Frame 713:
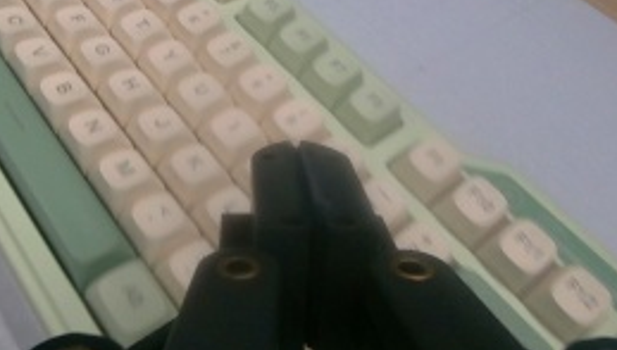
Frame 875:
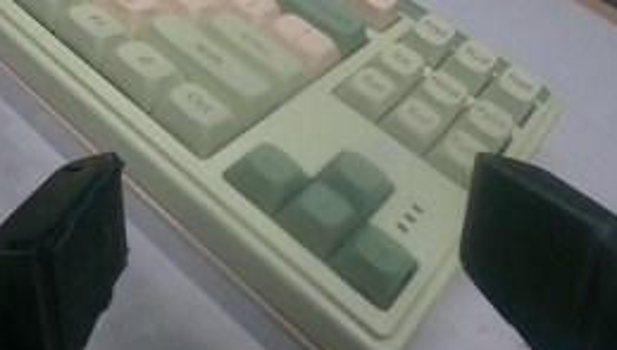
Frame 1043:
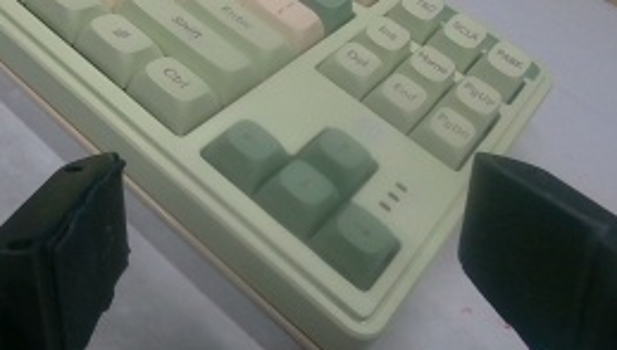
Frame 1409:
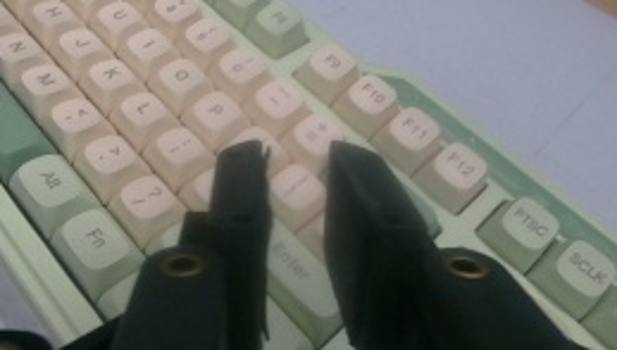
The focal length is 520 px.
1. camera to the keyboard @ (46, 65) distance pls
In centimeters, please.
Roughly 16.3 centimeters
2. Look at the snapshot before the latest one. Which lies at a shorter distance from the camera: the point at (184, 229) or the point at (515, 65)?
The point at (184, 229)
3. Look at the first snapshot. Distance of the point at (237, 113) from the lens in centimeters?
Roughly 16.9 centimeters
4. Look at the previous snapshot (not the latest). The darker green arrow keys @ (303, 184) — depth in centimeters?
Roughly 13.6 centimeters
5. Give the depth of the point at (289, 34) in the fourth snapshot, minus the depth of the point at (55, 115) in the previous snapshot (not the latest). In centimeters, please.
4.2 centimeters
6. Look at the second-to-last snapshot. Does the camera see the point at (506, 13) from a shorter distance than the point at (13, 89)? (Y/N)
N
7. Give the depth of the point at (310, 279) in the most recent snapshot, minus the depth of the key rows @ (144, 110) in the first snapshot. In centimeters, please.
-2.4 centimeters
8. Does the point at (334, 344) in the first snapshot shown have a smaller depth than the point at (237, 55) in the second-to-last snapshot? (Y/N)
Y
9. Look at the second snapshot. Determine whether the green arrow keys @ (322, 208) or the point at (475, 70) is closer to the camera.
The green arrow keys @ (322, 208)
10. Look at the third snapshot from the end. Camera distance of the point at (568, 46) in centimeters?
Roughly 33.7 centimeters
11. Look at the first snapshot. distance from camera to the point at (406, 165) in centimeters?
Roughly 17.2 centimeters
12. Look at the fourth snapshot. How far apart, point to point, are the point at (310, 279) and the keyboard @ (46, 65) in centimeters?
Roughly 11.2 centimeters
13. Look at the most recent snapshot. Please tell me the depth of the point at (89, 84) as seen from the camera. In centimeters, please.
Roughly 16.4 centimeters
